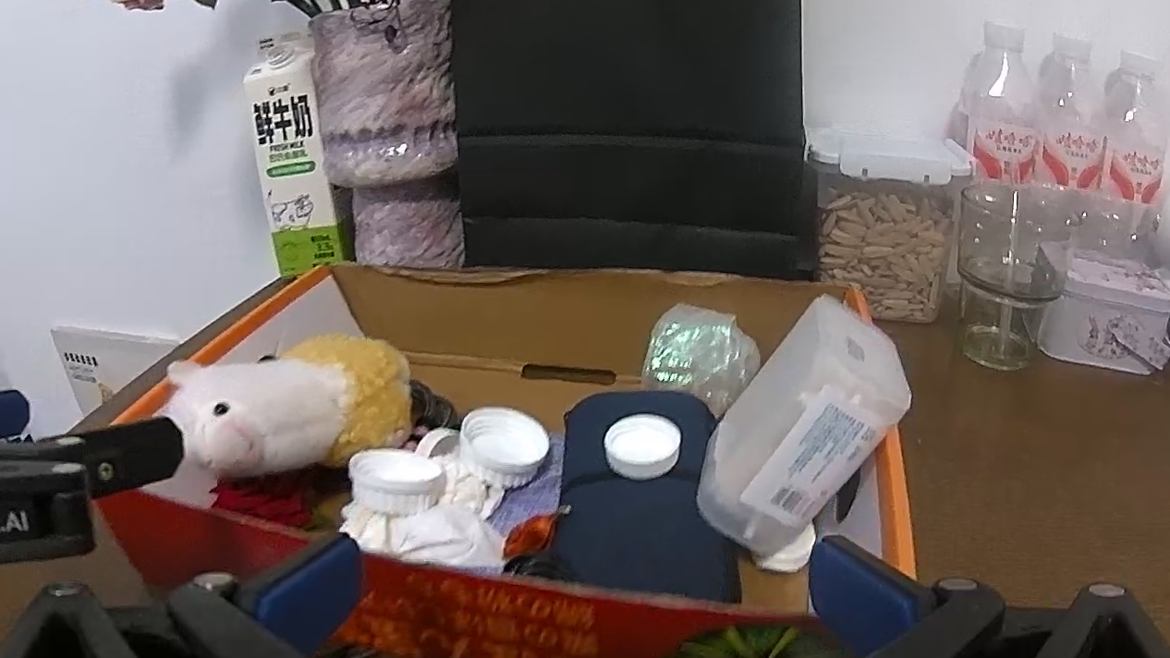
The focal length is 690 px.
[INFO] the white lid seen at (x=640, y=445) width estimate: 3.0cm
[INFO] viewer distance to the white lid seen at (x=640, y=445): 27.5cm
